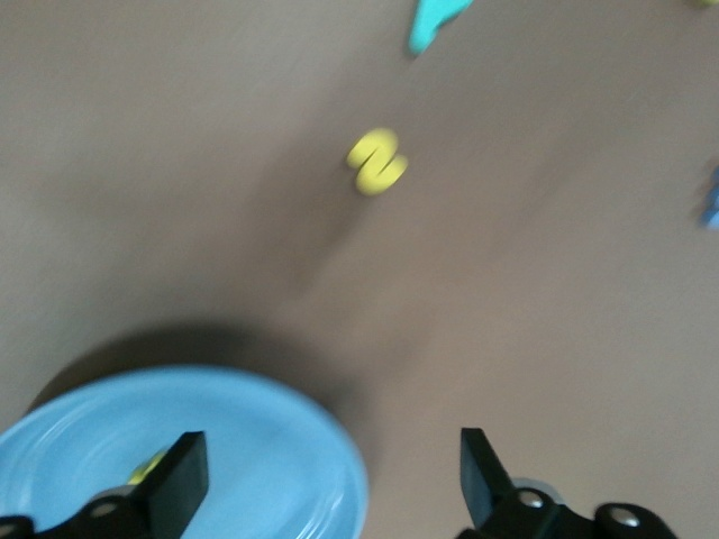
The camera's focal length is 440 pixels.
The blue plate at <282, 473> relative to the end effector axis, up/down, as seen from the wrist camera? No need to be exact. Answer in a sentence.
Move 6 centimetres down.
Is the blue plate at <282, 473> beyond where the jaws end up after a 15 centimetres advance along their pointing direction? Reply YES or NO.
NO.
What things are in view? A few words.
Blue plate, small yellow, teal and blue pieces, black gripper fingers
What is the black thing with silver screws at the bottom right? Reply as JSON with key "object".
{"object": "gripper finger"}
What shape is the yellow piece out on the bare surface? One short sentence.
It is shaped like a letter N or Z.
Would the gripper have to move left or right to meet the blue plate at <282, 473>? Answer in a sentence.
For the blue plate at <282, 473>, it's left.
